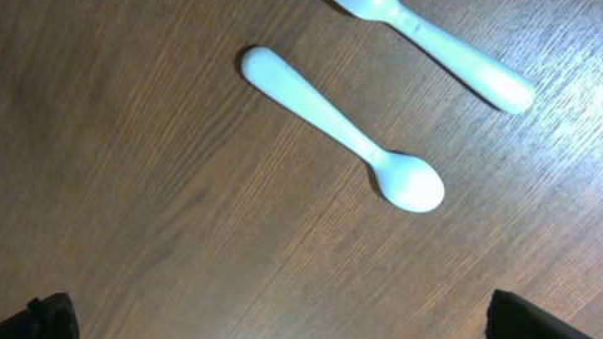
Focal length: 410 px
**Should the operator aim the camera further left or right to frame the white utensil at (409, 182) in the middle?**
right

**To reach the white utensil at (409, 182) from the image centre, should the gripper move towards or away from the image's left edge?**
away from

